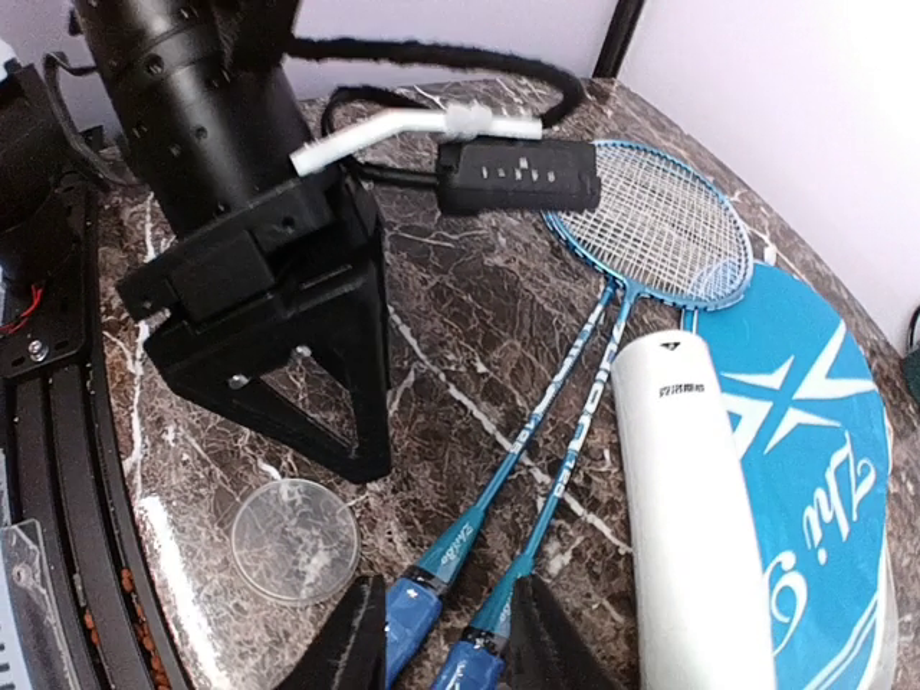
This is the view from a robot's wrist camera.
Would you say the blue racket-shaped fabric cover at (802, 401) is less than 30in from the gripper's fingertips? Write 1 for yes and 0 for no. 1
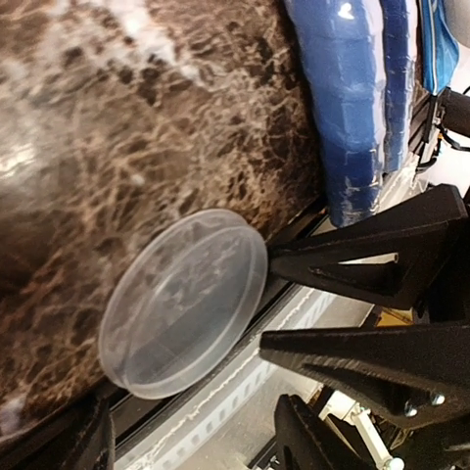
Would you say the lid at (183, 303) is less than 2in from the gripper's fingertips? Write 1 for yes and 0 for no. 1
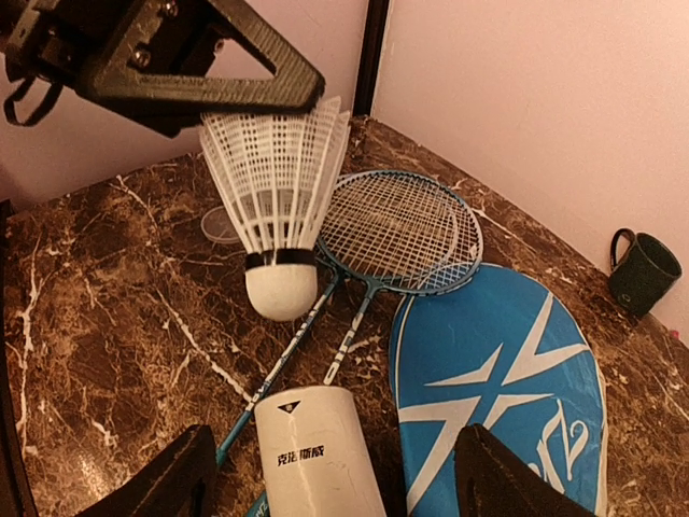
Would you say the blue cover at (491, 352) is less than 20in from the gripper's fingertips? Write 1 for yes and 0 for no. 1
